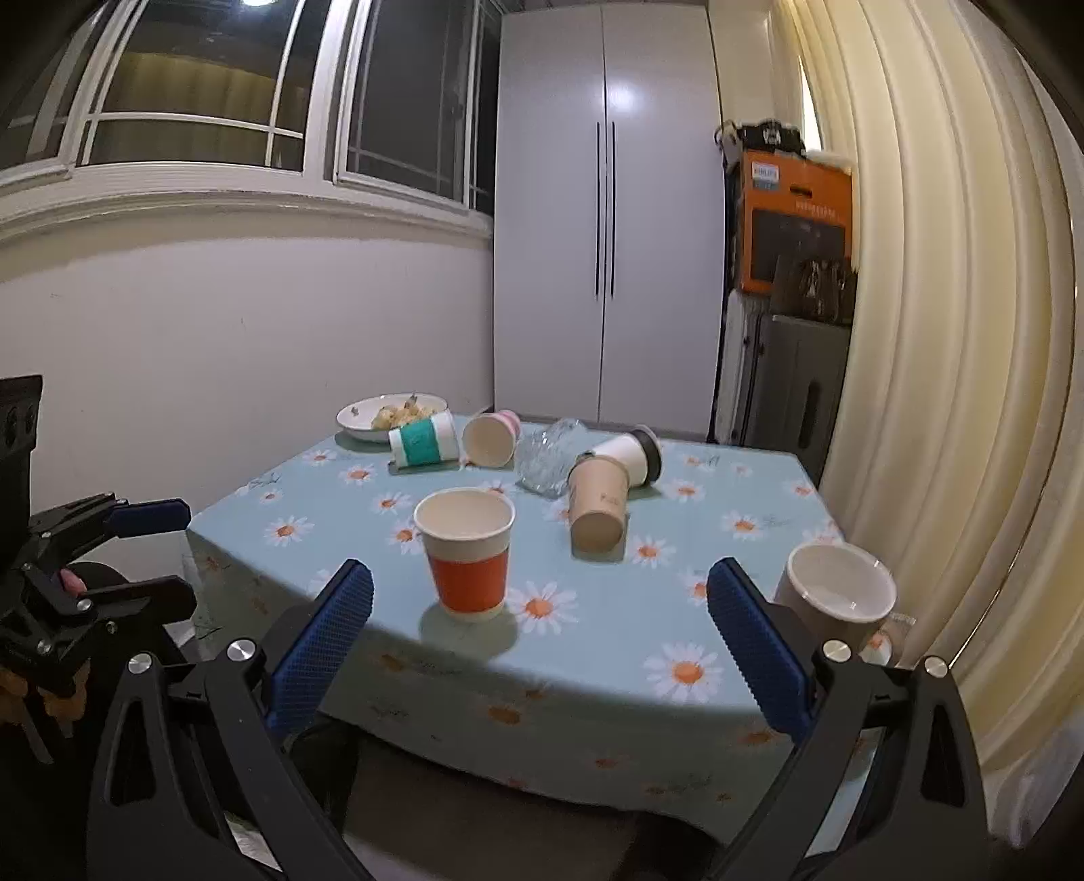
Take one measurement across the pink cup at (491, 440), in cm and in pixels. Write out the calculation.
True size ≈ 7.8 cm
Edges: (491, 412), (491, 467)
Size in pixels = 467 - 412 = 55 px
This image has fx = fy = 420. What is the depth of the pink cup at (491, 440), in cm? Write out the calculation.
Distance from the camera = focal length · true size / size in pixels = 420 · 7.8 / 55 = 59.6 cm
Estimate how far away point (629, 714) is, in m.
0.246
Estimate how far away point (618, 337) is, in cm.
172.1
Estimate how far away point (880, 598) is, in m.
0.217
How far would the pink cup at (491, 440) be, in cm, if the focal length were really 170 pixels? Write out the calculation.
Distance from the camera = focal length · true size / size in pixels = 170 · 7.8 / 55 = 24.1 cm
